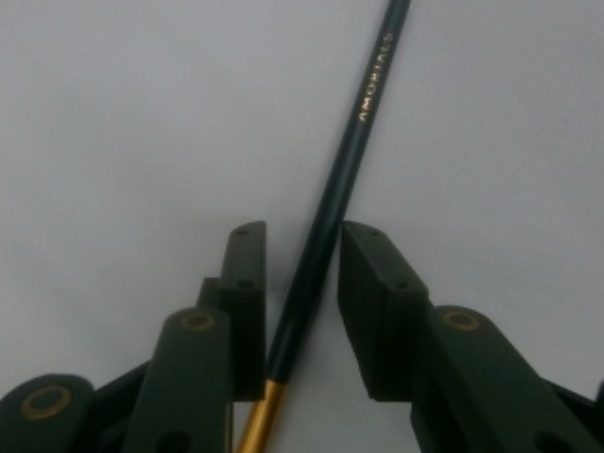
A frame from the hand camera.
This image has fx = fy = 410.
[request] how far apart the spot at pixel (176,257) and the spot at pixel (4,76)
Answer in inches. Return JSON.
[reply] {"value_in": 2.9}
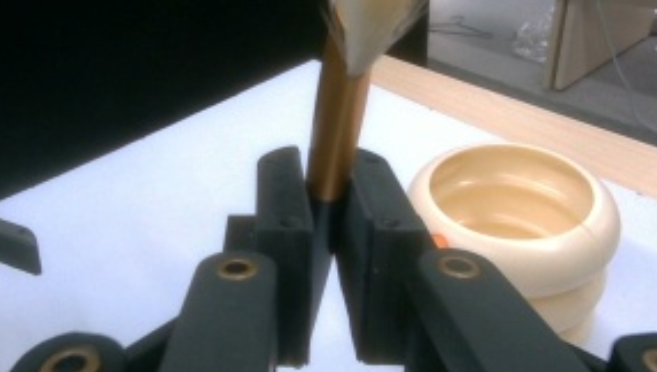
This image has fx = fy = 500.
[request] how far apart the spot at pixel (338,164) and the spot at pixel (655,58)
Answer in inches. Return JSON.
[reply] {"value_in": 94.2}
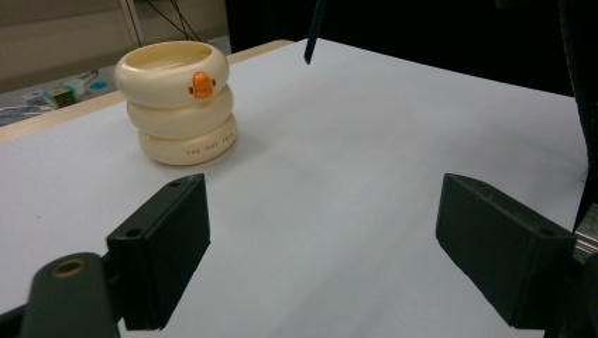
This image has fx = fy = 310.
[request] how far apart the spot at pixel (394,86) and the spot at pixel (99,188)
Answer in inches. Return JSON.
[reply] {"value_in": 16.0}
